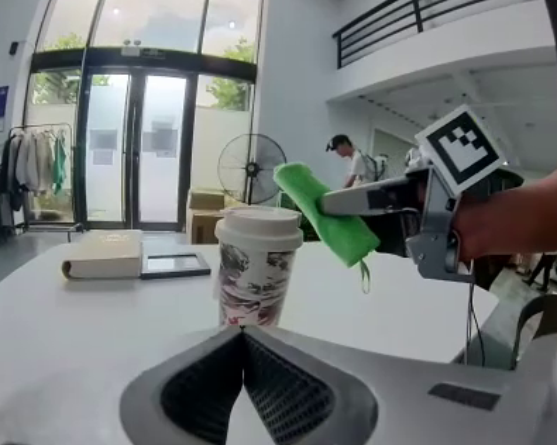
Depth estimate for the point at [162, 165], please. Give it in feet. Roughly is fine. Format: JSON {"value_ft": 9}
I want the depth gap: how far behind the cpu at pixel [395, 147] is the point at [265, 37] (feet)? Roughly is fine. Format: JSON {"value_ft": null}
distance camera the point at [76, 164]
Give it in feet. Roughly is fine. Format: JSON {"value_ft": 7}
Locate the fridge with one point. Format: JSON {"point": null}
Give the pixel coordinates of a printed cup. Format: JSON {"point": [255, 268]}
